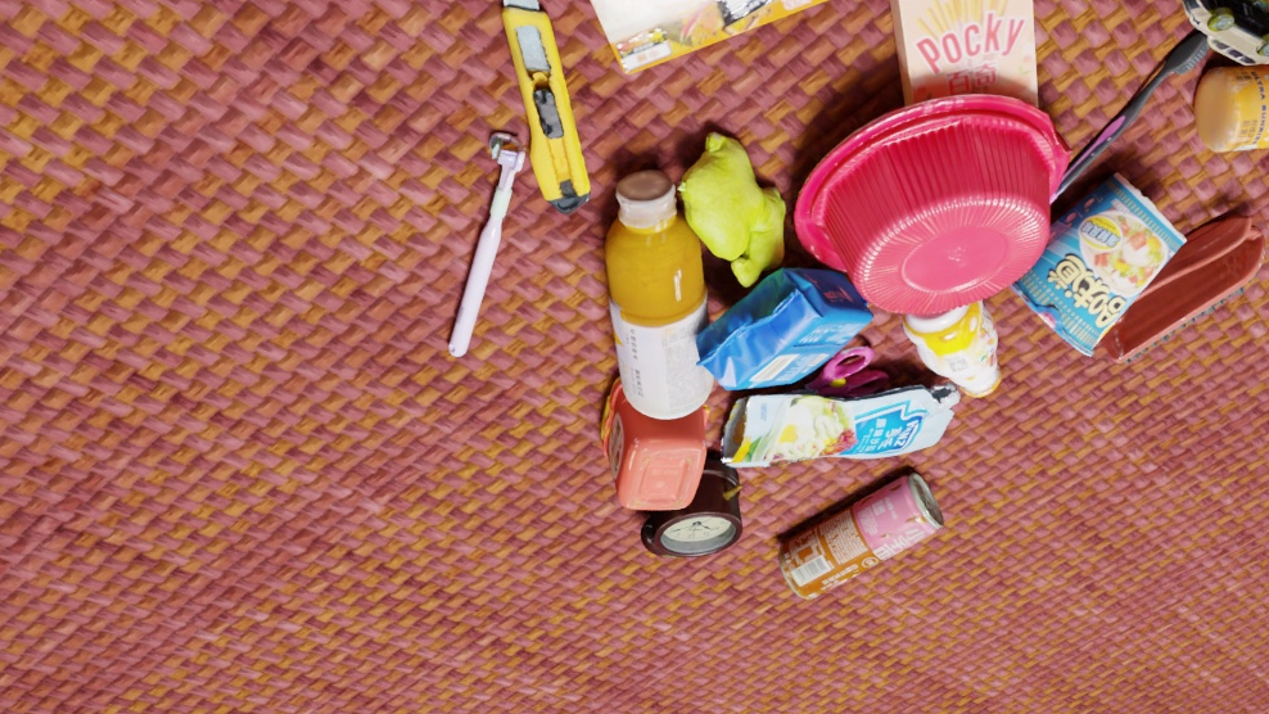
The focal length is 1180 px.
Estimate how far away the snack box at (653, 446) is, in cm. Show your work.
Edges: (619, 380), (620, 503)
Physical size across the line of sight ≈ 9.5 cm
Size in pixels = √((620 − 619)² + (503 − 380)²) = 123 px
Distance = focal length × physical size / size in pixels = 1180 × 9.5 / 123 = 91.1 cm
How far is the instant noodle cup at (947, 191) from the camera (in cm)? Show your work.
Edges: (795, 204), (1051, 204)
Physical size across the line of sight ≈ 17.3 cm
Size in pixels = 1051 − 795 = 256 px
Distance = focal length × physical size / size in pixels = 1180 × 17.3 / 256 = 79.7 cm
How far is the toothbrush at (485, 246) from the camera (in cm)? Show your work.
Edges: (509, 133), (465, 354)
Physical size across the line of sight ≈ 15.1 cm
Size in pixels = √((509 − 465)² + (354 − 133)²) = 225 px
Distance = focal length × physical size / size in pixels = 1180 × 15.1 / 225 = 79.2 cm
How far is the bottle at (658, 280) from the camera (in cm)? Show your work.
Edges: (650, 169), (668, 419)
Physical size across the line of sight ≈ 17.4 cm
Size in pixels = √((668 − 650)² + (419 − 169)²) = 251 px
Distance = focal length × physical size / size in pixels = 1180 × 17.4 / 251 = 81.8 cm
